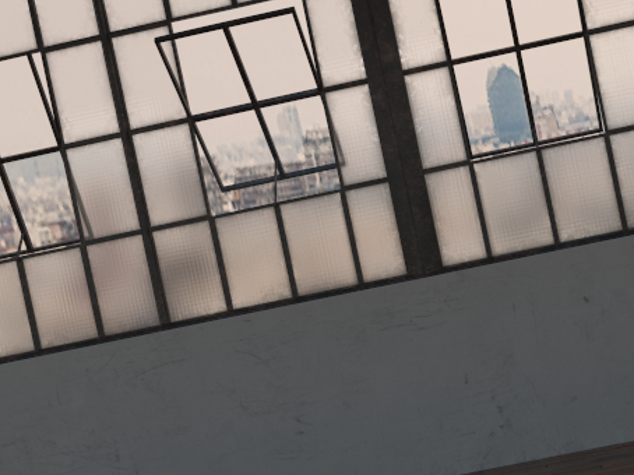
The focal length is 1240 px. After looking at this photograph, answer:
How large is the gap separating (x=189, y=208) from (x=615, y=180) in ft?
6.31

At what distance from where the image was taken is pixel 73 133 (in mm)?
5795

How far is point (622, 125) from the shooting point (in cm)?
538

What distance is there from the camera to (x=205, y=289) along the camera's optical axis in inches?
224

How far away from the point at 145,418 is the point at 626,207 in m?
2.36

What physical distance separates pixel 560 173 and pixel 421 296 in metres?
0.83

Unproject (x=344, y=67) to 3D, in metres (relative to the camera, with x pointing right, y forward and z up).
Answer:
(0.13, 5.59, 0.76)

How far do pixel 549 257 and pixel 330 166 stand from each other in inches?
46.4

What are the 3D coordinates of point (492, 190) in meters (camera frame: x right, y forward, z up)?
(0.78, 5.48, 0.21)

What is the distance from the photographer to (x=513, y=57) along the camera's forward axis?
5475mm

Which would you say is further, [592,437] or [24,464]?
[24,464]

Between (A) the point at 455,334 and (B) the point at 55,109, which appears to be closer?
(A) the point at 455,334

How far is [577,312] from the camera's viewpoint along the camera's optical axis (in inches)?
211

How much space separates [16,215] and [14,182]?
16 centimetres

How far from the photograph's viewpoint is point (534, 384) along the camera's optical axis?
5381 mm

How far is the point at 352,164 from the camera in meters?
5.59

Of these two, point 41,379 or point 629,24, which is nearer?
point 629,24

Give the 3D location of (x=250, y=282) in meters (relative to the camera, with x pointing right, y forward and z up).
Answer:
(-0.30, 5.66, -0.21)

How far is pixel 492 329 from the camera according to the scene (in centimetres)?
541

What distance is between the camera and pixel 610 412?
210 inches

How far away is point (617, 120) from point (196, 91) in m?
1.87
